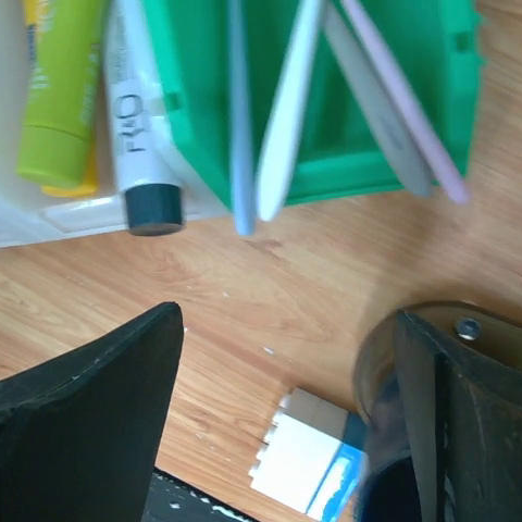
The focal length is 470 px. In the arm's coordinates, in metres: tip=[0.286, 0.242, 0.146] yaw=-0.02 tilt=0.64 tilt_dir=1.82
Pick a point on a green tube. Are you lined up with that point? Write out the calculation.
Green tube: pixel (57, 131)
Spot straight below the gripper: (340, 232)
Offset right in the picture ≈ -0.121 m
Offset up in the picture ≈ 0.059 m
Picture right, in the arm's axes = (cos(yaw), sin(yaw)) = (cos(-0.02), sin(-0.02)) = (1.000, -0.020)
Picture up, in the arm's axes = (-sin(yaw), cos(yaw)) = (0.020, 1.000)
Move = offset right · picture right + offset up · picture up = -0.121 · (1.000, -0.020) + 0.059 · (0.020, 1.000) = (-0.120, 0.061) m
New position = tip + move = (0.286, 0.242) + (-0.120, 0.061) = (0.166, 0.303) m
Distance to move = √((-0.120)² + 0.061²) = 0.135 m
Lined up (within 0.02 m)? 0.135 ≥ 0.02, so no
